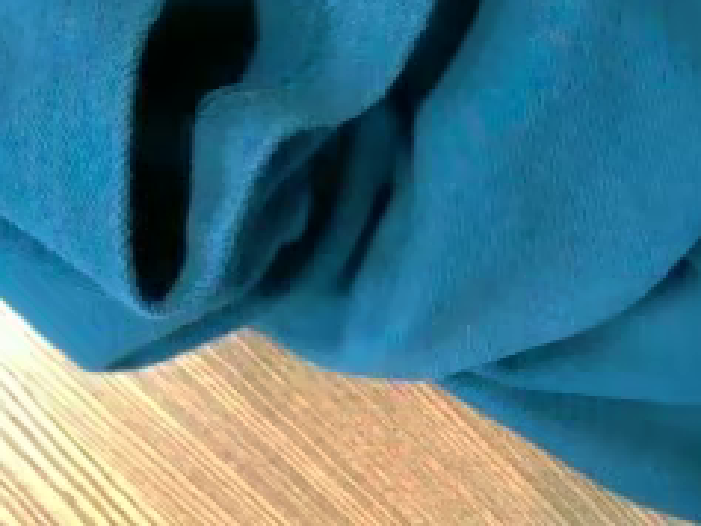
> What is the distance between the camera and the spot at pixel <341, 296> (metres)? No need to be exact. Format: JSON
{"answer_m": 0.23}
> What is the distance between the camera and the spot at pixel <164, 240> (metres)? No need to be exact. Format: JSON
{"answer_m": 0.19}
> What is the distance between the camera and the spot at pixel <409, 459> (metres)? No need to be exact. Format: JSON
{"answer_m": 0.30}
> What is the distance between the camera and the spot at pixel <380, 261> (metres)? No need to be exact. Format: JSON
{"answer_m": 0.22}
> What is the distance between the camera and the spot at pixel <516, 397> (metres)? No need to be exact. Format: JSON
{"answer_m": 0.26}
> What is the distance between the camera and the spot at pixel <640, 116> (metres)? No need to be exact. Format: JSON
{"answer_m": 0.19}
